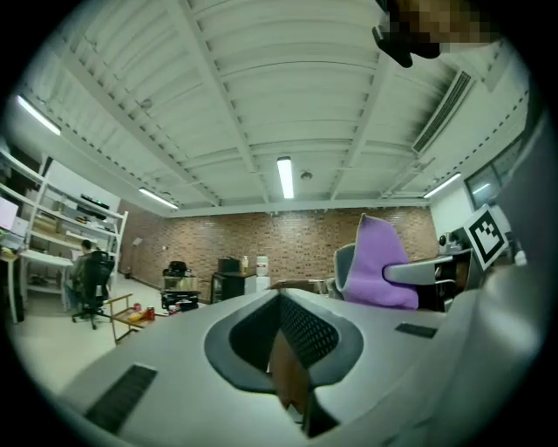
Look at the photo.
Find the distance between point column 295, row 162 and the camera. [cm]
282.4 cm
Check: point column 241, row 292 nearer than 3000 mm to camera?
Yes
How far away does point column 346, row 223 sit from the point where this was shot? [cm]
369.1 cm
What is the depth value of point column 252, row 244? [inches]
154.2 in
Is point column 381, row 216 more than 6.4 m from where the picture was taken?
No
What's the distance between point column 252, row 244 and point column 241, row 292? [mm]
2477 mm
